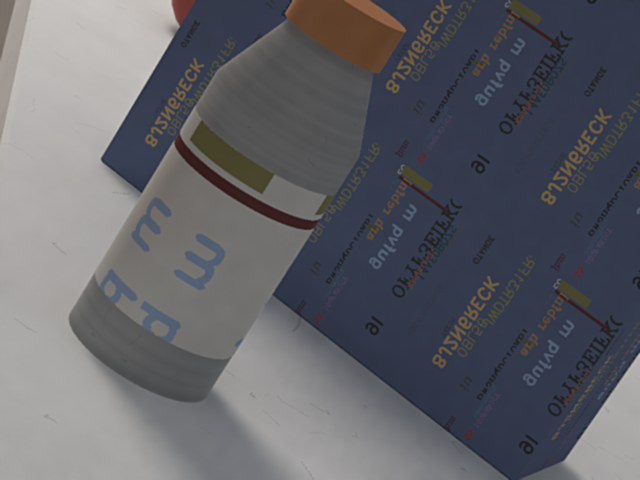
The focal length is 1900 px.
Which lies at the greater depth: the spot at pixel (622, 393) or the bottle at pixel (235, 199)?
the spot at pixel (622, 393)
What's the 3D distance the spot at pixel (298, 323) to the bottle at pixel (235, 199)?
~6.0 inches
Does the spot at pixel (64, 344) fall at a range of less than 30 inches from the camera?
yes
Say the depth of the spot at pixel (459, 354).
~24.8 inches
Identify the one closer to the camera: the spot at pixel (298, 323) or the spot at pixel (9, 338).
the spot at pixel (9, 338)
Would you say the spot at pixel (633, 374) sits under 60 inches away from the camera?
yes
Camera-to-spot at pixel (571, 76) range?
~24.1 inches
